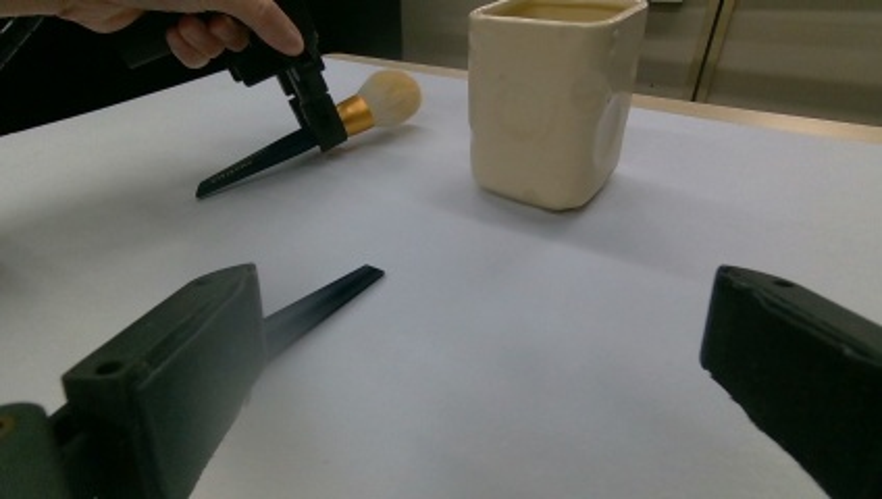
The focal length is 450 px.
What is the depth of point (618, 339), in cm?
19.7
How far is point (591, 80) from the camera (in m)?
0.225
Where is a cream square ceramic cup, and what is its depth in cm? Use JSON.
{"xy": [552, 46], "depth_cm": 22.0}
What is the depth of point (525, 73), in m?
0.236
